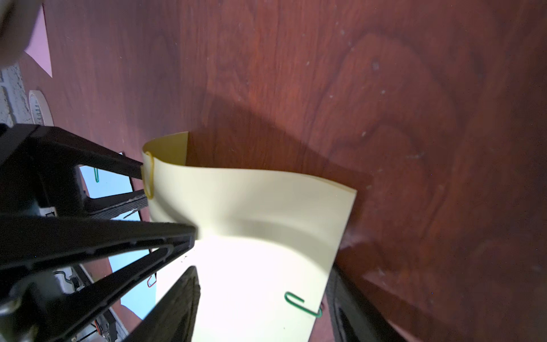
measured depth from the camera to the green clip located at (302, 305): 10.5 cm.
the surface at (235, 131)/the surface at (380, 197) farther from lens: The surface at (235, 131).
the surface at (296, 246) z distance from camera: 9.8 cm.
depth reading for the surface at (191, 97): 12.4 cm.
